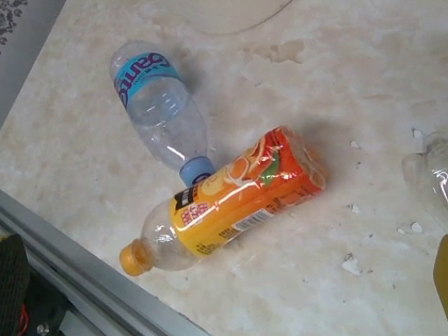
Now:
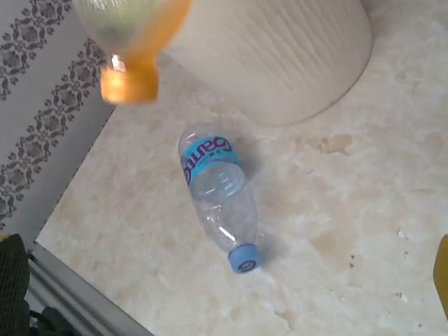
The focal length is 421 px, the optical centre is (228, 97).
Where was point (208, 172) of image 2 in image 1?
[147, 90]
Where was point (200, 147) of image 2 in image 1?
[134, 65]
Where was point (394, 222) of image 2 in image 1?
[347, 131]
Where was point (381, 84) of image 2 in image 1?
out of view
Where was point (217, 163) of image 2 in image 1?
[155, 80]
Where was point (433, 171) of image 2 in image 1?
[390, 74]
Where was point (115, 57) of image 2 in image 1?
moved
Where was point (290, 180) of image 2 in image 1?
[238, 94]
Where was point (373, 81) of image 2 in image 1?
out of view
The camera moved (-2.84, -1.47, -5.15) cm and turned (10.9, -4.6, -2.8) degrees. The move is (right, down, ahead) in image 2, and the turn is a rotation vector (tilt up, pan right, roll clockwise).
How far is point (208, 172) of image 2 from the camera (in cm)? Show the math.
Same point in image 1: (147, 90)
Lens distortion: small
Without the rotation = (147, 90) rotated by (-10.9, 4.6, 2.8) degrees = (179, 167)
Shift in x = 179 - 208 = -29 px
Pixels from centre = 179 - 228 = -49 px
Depth = (focal length * move right - pixels from centre * move ahead) / shift = (421 * (-2.84) - (-49) * (-5.15)) / (-29) = (-1195.64 - 252.35) / (-29) = -1447.99 / (-29) = 49.9 cm
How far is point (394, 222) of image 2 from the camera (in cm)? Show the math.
Same point in image 1: (347, 131)
Lens distortion: small
Without the rotation = (347, 131) rotated by (-10.9, 4.6, 2.8) degrees = (386, 223)
Shift in x = 386 - 394 = -8 px, too small to triangulate
Depth by eye ~ 39.7 cm
